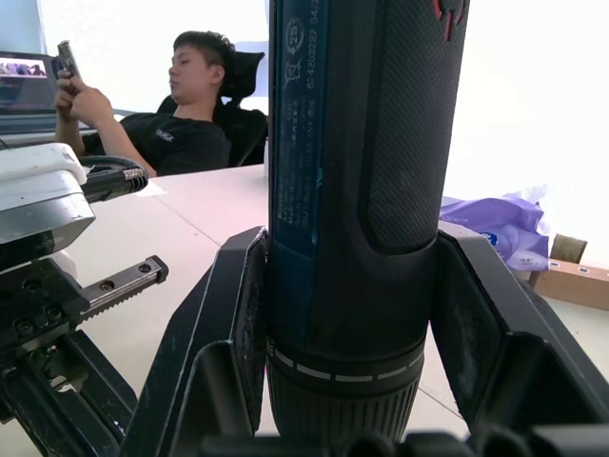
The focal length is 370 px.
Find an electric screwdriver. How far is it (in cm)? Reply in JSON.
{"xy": [364, 70], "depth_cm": 6.1}
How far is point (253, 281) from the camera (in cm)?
7.4
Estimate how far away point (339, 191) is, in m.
0.066
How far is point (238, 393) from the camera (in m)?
0.062
